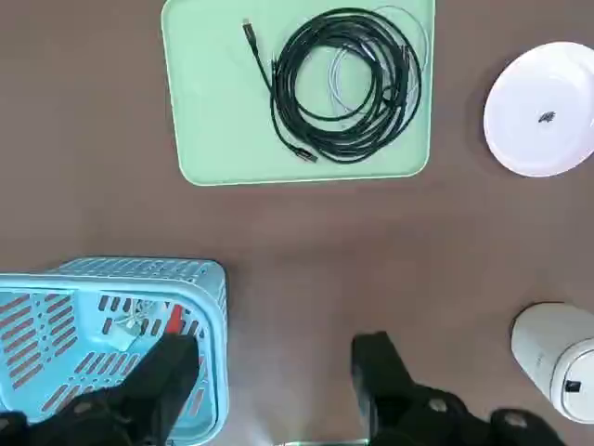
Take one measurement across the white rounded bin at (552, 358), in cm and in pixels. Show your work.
Real size ≈ 16.2 cm
Edges: (552, 302), (552, 403)
Size in pixels = 403 - 302 = 101 px
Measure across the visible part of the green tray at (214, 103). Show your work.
Real size ≈ 38.3 cm
Edges: (170, 92), (432, 92)
Size in pixels = 432 - 170 = 262 px
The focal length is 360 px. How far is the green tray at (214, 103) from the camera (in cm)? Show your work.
Depth = focal length · real size / size in pixels = 360 · 38.3 / 262 = 52.6 cm
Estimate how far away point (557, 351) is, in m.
0.509
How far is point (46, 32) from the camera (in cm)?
51.1
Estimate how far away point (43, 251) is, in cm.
59.8
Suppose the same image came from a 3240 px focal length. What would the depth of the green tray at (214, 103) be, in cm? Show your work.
Depth = focal length · real size / size in pixels = 3240 · 38.3 / 262 = 473.6 cm
